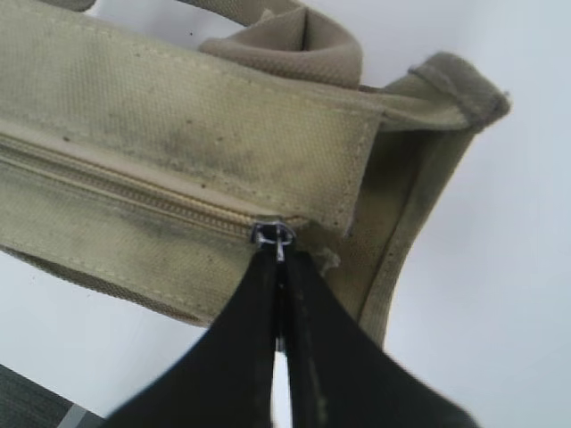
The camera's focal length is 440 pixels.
the point at column 514, row 94 vs the slider at pixel column 272, row 234 closest ... the slider at pixel column 272, row 234
farther item, the point at column 502, row 264 vs the point at column 69, row 140 ... the point at column 502, row 264
range delta the point at column 192, row 326 minus the point at column 43, row 211 ... 7.5 inches
